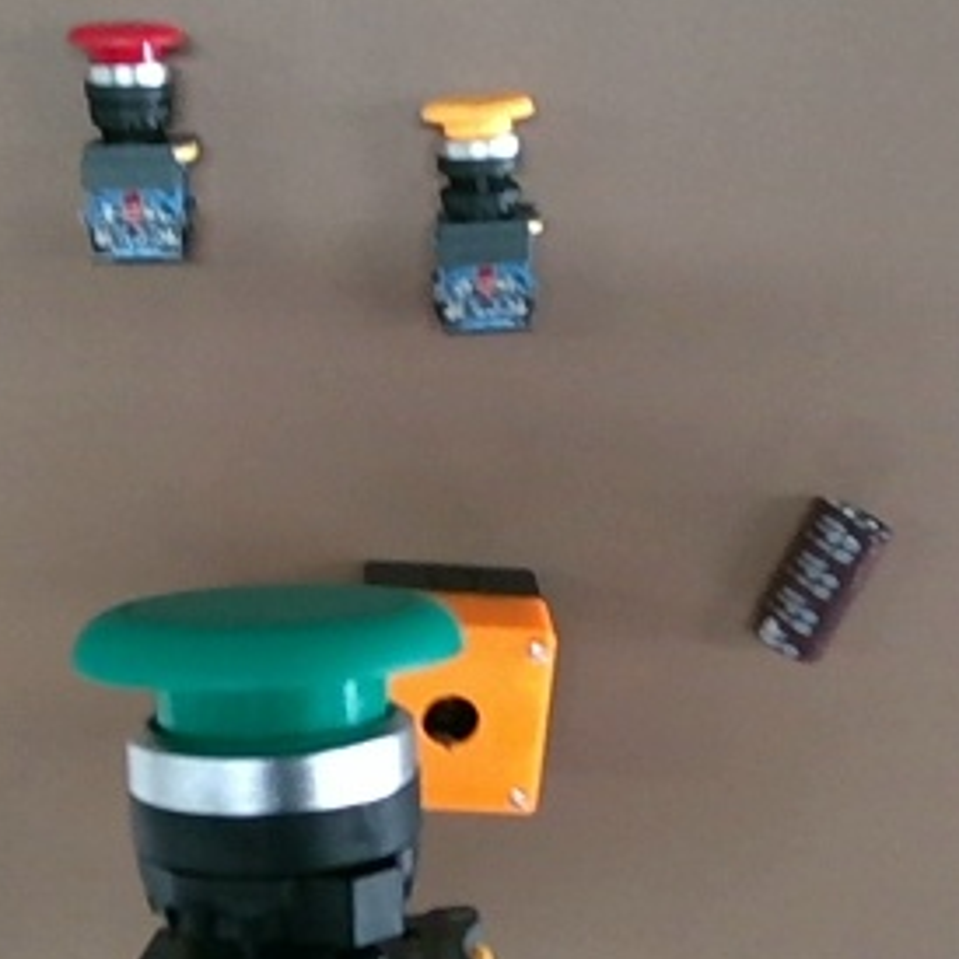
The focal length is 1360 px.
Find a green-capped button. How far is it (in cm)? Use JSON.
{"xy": [246, 666], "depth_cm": 13.3}
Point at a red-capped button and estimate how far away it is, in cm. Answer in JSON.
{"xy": [117, 43], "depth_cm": 44.6}
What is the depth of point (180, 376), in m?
0.518
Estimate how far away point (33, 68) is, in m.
0.474
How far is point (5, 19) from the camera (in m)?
0.467
